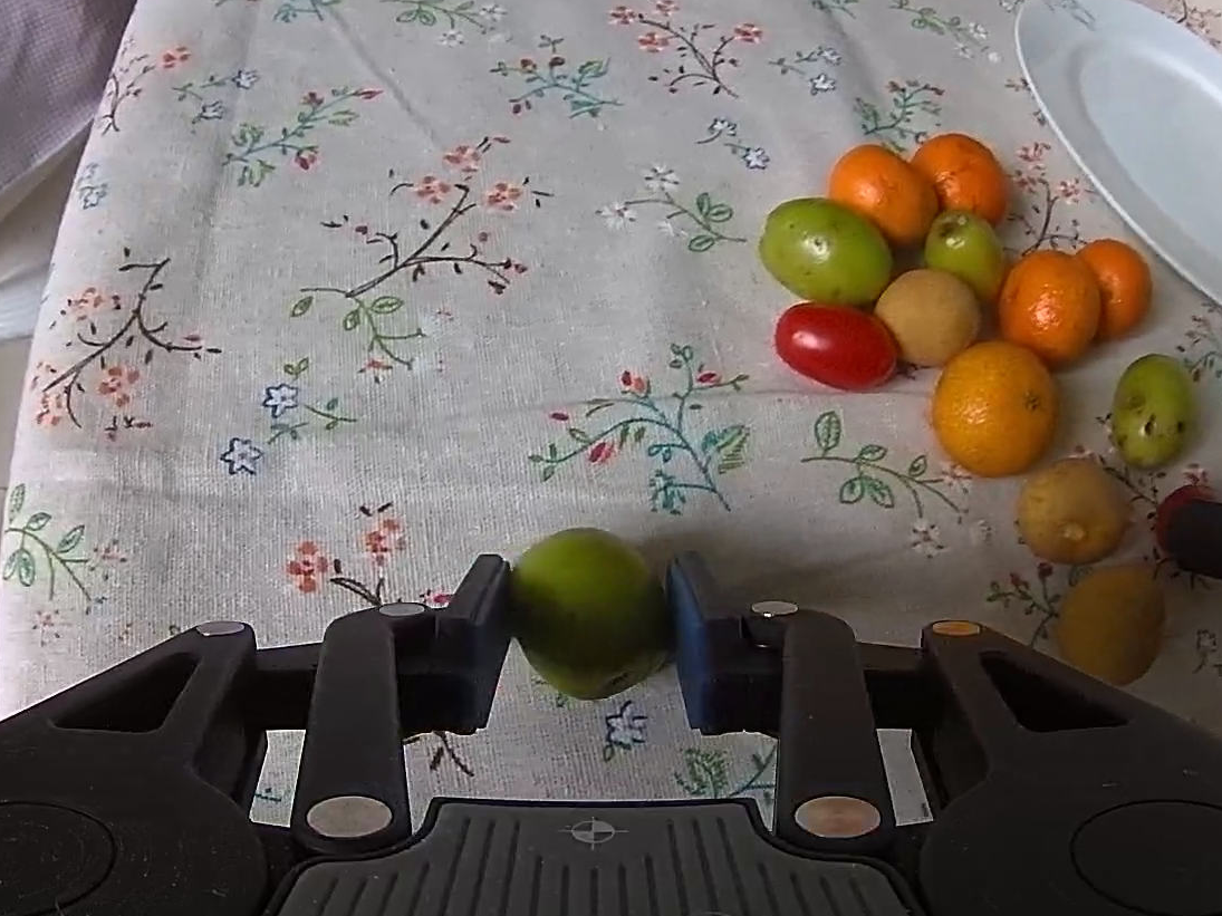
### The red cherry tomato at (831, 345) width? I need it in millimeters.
About 20 mm across.

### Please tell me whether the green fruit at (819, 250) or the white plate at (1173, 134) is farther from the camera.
Probably the white plate.

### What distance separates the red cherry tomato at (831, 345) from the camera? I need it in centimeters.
Somewhere near 19.9 cm.

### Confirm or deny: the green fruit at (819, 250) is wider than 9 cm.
Nope

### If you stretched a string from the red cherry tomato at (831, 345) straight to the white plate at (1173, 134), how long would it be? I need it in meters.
Somewhere around 0.235 m.

